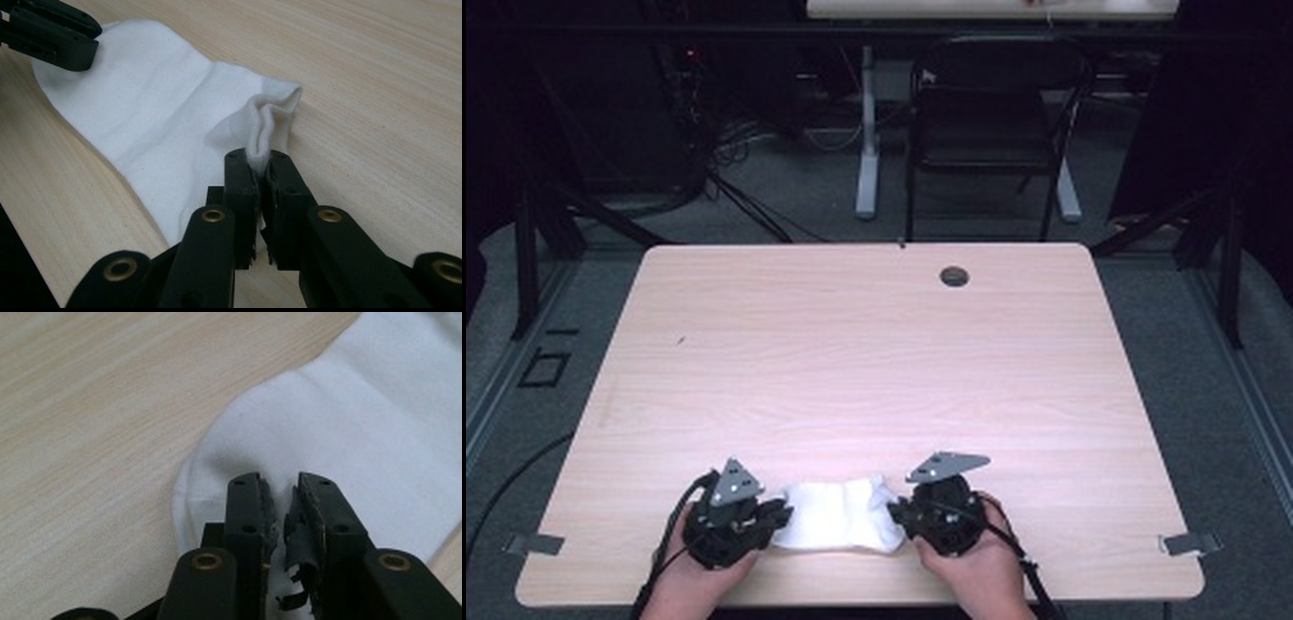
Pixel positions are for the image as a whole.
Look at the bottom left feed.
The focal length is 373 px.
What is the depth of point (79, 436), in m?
0.14
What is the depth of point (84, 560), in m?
0.12
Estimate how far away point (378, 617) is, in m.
0.06
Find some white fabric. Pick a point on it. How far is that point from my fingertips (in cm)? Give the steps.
Where the fingertips would meet: at (279, 511), depth ≈ 11.4 cm
White fabric: at (398, 427), depth ≈ 13.3 cm
Forward = object depth − fingertip depth = 13.3 − 11.4 = 1.9 cm
Right of the fingertips ≈ 4.4 cm
Down from the fingertips ≈ -2.9 cm
Distance = √(forward² + right² + down²) = √(1.9² + 4.4² + (-2.9)²) = 5.6 cm
